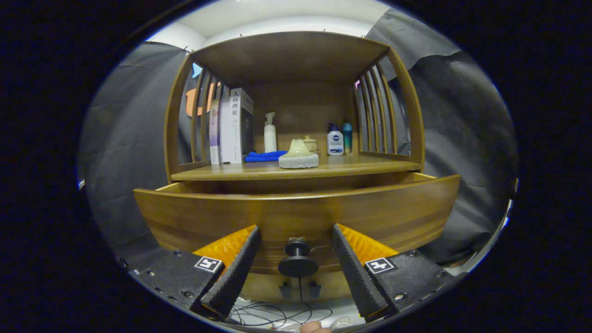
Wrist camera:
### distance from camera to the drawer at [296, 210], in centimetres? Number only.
14.0

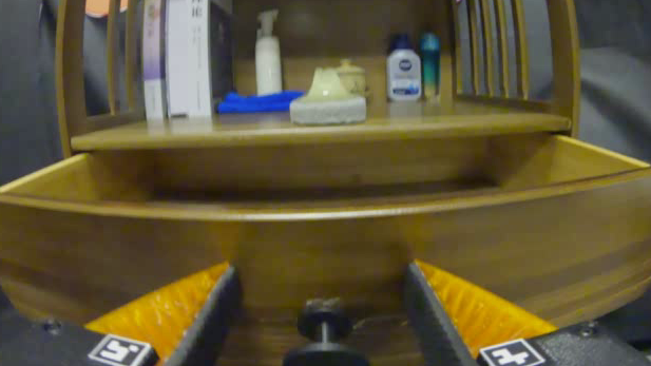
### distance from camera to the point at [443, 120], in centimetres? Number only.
30.7

